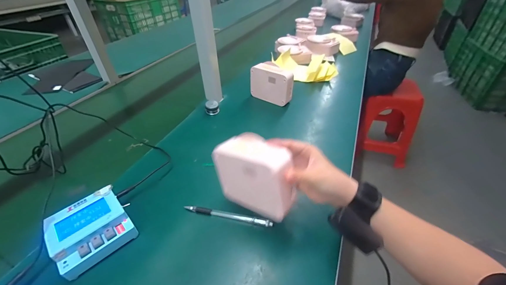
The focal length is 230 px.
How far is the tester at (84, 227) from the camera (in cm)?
36.4
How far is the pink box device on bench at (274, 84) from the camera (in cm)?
68.4
